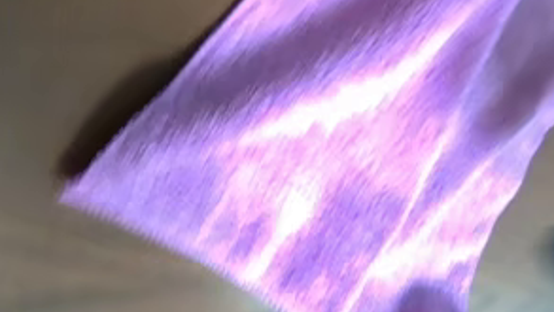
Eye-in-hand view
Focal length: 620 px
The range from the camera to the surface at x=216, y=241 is 9.1 inches.
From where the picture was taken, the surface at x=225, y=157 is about 8.4 inches away.
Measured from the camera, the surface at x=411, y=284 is 13.5 inches away.
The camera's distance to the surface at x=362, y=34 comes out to 8.9 inches.
